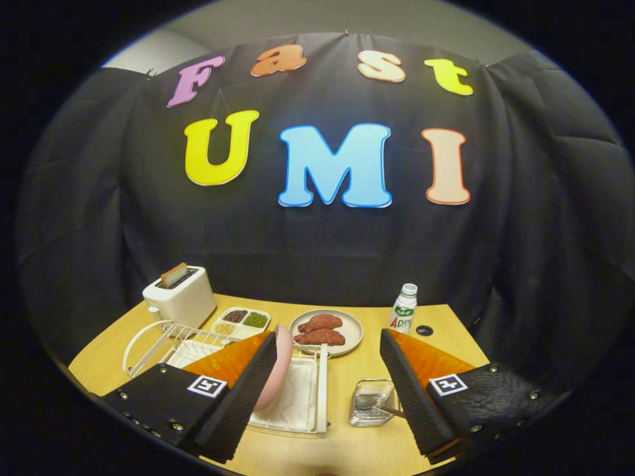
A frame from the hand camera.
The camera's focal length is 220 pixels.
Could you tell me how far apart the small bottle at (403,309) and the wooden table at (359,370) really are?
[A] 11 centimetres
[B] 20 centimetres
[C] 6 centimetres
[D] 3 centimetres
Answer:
[B] 20 centimetres
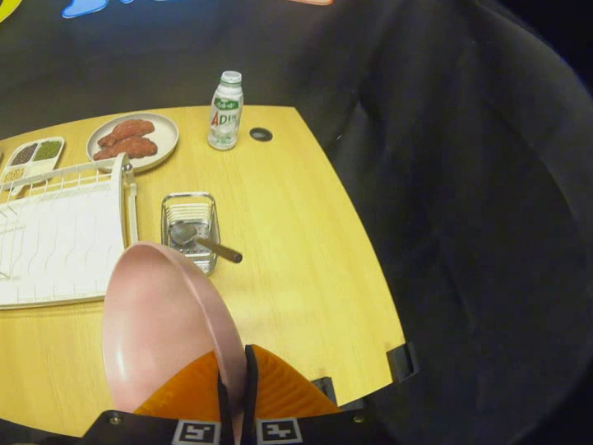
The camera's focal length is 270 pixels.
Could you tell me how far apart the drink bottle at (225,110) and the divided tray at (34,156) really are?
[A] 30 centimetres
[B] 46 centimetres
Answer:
[B] 46 centimetres
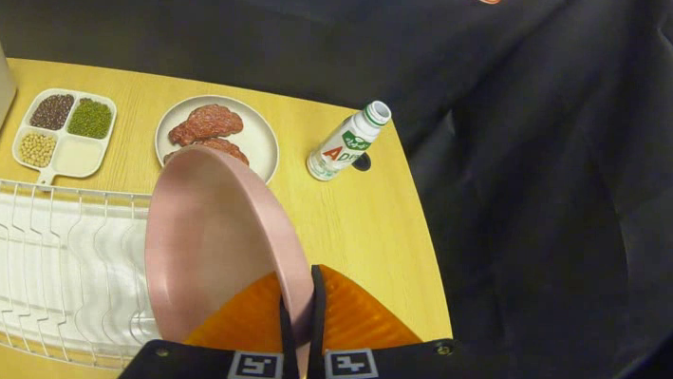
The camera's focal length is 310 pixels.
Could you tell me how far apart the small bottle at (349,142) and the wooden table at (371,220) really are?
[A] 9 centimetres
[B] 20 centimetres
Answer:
[B] 20 centimetres
